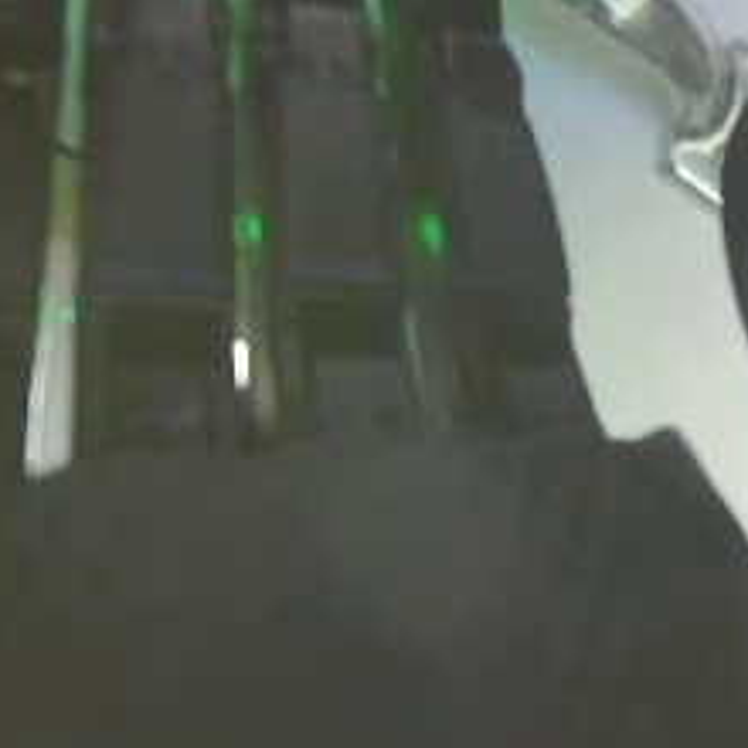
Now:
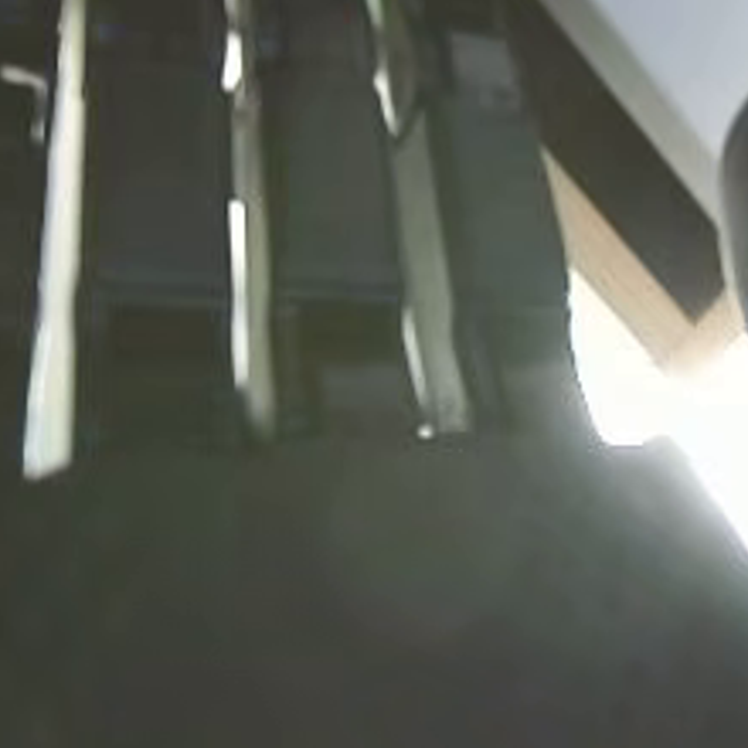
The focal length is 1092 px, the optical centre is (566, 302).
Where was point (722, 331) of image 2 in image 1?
out of view
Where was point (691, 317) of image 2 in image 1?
out of view
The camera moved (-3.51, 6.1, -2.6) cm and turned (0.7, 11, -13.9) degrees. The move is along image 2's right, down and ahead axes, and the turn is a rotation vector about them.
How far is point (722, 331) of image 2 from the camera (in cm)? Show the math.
In image 1: out of view, so can't triangulate
Estimated depth ≈ 24.5 cm
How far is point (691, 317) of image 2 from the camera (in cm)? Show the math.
In image 1: out of view, so can't triangulate
Estimated depth ≈ 24.0 cm
